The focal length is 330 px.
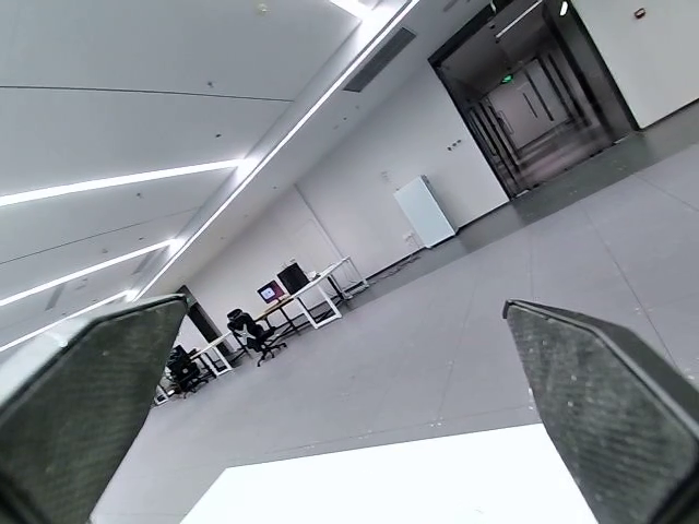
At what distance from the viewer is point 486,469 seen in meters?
0.388

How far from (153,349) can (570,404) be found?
94 millimetres

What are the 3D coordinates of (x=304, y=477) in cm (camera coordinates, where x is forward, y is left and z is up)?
(59.8, 7.9, -35.2)

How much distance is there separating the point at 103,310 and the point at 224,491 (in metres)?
0.835

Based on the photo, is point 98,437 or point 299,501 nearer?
point 98,437

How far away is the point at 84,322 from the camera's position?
0.202 ft

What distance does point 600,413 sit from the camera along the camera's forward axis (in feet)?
0.200

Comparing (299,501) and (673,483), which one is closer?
(673,483)

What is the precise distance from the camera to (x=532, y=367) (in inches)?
3.24

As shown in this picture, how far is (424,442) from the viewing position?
49.1 cm

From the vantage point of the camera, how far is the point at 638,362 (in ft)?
0.179

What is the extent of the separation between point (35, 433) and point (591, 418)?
95 mm

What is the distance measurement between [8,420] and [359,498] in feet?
1.694

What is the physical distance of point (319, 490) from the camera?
0.540 metres

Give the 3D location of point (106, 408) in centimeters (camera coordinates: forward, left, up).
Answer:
(6.5, 4.7, -2.5)

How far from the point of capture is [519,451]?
385 mm

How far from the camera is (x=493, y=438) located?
0.424 meters

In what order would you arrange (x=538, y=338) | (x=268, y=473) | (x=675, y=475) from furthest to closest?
(x=268, y=473) → (x=538, y=338) → (x=675, y=475)

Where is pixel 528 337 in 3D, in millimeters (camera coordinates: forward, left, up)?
(84, -45, -14)

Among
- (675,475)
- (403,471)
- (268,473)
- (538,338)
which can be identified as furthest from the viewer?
(268,473)

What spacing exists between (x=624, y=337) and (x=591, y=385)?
1.1 centimetres

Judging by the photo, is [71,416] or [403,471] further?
[403,471]

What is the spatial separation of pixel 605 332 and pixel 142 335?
0.095m
